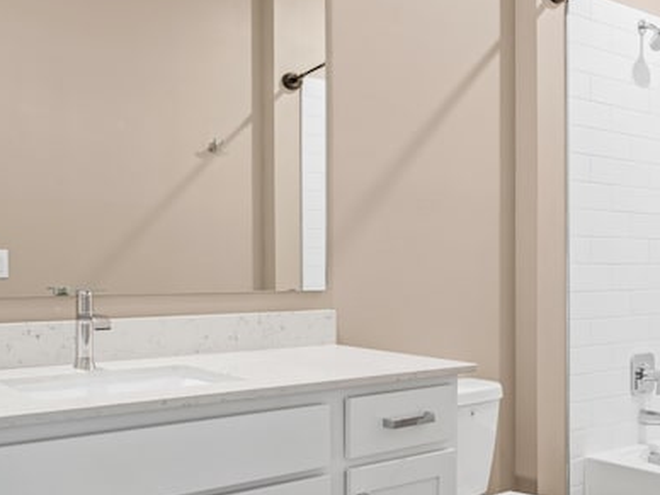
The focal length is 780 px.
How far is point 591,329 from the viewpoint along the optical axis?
288cm

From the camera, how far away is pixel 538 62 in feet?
9.02

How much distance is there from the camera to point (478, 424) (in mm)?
2263

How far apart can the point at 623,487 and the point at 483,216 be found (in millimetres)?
1095

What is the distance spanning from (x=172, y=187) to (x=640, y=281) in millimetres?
1984

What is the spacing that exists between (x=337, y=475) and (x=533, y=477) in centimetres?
135

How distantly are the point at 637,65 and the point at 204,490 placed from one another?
8.36 ft

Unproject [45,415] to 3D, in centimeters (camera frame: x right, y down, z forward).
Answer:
(-45, 26, 121)

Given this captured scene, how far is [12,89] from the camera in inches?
68.8

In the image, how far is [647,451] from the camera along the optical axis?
117 inches

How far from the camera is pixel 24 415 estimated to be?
119 centimetres

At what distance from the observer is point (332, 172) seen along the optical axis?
2.29 metres

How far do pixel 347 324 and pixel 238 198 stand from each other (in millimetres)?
509

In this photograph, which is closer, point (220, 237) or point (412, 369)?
point (412, 369)

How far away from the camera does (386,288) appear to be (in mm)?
2405

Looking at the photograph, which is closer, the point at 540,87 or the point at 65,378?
the point at 65,378

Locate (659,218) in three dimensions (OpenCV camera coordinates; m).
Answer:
(1.33, -0.12, 3.20)

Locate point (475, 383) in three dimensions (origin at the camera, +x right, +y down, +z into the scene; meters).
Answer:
(0.44, 0.41, 2.33)

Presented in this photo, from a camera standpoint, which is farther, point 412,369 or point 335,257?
point 335,257

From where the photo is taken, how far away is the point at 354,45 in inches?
92.4

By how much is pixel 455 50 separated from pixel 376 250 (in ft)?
2.46

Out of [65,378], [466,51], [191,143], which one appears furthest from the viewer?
[466,51]

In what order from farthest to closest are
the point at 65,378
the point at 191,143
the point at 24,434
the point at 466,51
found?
the point at 466,51 > the point at 191,143 > the point at 65,378 > the point at 24,434
